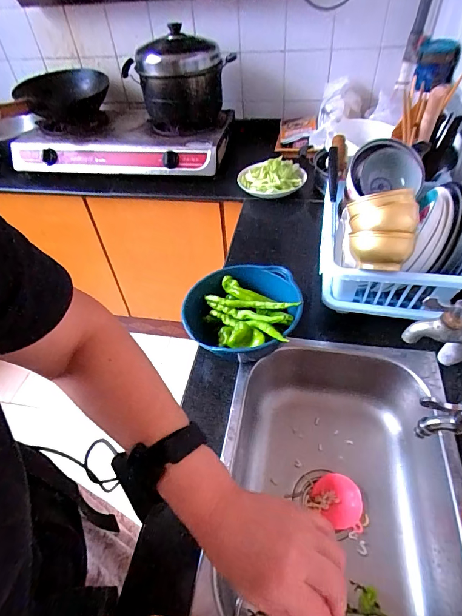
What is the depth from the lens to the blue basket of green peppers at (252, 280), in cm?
65.4
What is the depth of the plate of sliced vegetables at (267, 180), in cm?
104.7
